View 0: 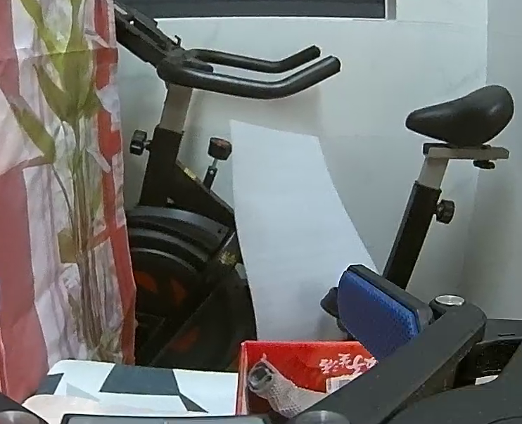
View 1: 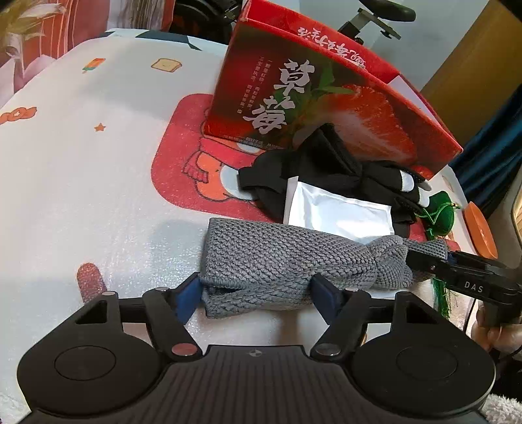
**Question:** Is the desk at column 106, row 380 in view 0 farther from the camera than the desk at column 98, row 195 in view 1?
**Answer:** yes

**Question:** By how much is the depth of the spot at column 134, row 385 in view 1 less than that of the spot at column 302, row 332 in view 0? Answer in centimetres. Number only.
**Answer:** 105.5

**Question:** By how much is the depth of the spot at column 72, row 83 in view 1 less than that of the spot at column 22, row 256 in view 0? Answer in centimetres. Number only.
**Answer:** 40.3

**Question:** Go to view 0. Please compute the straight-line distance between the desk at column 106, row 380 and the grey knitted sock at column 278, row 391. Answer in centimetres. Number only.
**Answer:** 29.6

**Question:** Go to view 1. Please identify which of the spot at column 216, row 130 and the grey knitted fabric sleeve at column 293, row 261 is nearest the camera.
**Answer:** grey knitted fabric sleeve at column 293, row 261

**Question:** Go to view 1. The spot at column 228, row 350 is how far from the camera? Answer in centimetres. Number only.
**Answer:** 6.0

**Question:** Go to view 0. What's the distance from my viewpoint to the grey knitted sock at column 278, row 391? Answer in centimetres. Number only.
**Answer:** 55.0

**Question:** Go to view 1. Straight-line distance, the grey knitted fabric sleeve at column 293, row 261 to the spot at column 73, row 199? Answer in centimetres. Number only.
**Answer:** 17.9

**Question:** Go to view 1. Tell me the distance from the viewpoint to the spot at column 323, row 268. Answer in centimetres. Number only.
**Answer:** 15.9

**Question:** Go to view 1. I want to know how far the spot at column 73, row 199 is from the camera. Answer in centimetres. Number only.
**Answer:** 15.8

